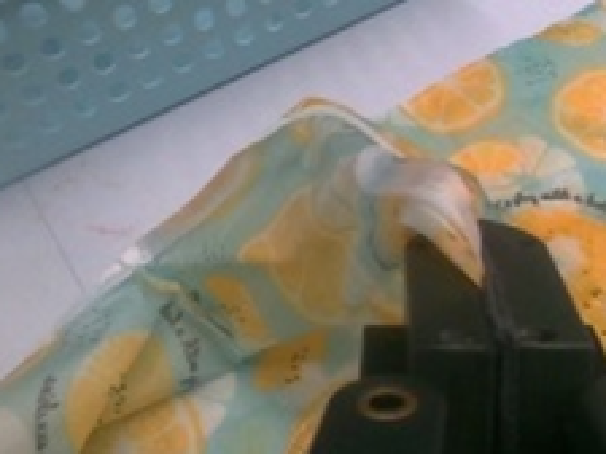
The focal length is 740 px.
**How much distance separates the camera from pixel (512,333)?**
7.8 cm.

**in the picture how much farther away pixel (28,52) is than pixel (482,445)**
20.8 cm.

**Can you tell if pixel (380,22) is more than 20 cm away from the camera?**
Yes.

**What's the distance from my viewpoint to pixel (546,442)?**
7.5 cm.

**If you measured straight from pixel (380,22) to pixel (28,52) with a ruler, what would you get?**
15.8 cm.

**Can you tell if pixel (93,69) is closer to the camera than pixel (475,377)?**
No.

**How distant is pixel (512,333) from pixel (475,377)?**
0.6 cm.

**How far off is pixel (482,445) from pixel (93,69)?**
26.2 cm.

